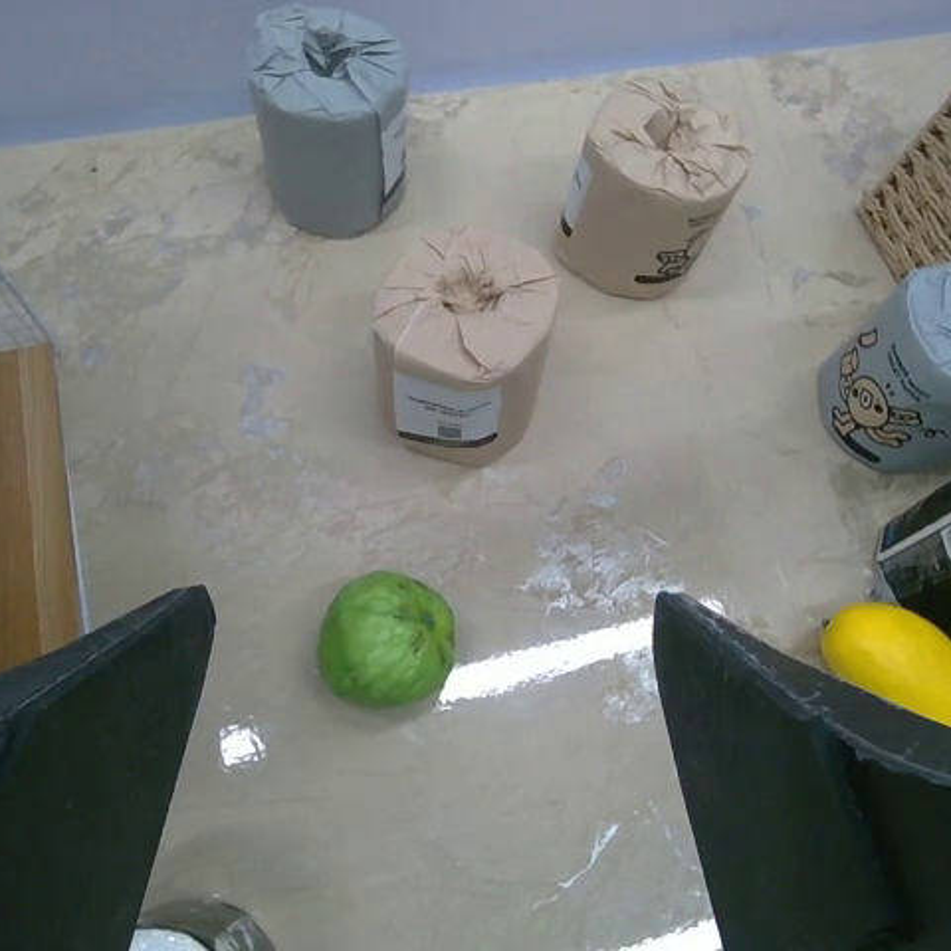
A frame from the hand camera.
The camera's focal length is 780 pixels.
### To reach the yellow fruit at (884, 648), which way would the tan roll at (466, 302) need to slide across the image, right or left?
right

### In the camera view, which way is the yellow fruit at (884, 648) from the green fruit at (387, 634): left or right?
right

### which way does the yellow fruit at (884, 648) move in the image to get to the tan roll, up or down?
up

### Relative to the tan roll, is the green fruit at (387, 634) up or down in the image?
down

